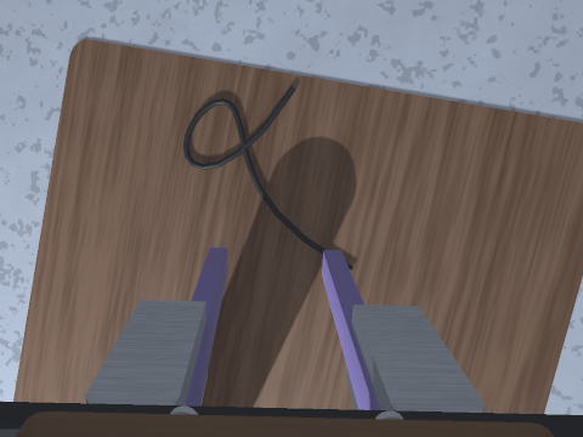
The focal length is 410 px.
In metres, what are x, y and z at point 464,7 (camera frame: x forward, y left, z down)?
(0.307, -0.124, -0.152)

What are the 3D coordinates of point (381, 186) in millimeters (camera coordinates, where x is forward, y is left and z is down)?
(317, -68, -24)

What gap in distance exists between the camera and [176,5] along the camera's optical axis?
0.32 meters

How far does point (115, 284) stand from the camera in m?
0.34

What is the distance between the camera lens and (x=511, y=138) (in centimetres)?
30.8

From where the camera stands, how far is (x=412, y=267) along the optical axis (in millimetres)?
318

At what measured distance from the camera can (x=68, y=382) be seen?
348 millimetres

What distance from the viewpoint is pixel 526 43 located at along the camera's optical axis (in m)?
0.30

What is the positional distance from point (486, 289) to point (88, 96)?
34.9cm

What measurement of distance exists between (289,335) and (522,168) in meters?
0.21

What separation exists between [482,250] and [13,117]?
39.7 cm

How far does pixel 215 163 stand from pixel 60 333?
8.02 inches

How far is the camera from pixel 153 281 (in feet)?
1.10

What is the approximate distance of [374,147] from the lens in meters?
0.32

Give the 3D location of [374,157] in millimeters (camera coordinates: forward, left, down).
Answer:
(316, -62, -46)

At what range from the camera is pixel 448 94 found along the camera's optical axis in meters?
0.31
